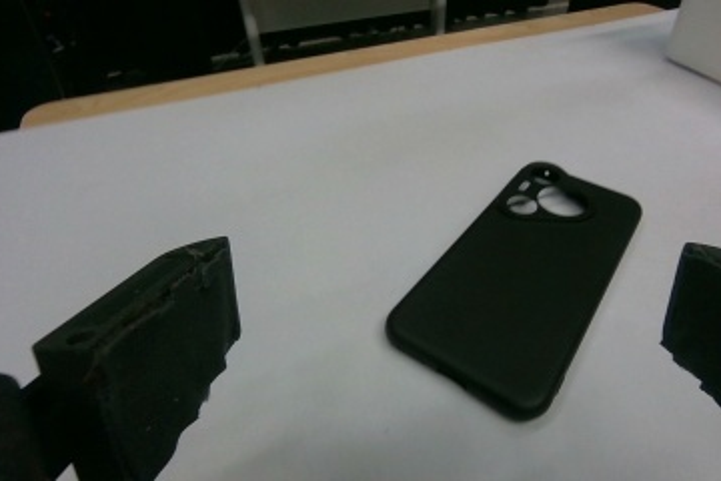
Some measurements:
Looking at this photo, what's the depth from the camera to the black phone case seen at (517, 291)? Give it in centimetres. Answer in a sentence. The black phone case seen at (517, 291) appears at a camera distance of 21 centimetres.
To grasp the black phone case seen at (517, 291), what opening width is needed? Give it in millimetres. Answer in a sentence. The breadth of the black phone case seen at (517, 291) is about 74 millimetres.
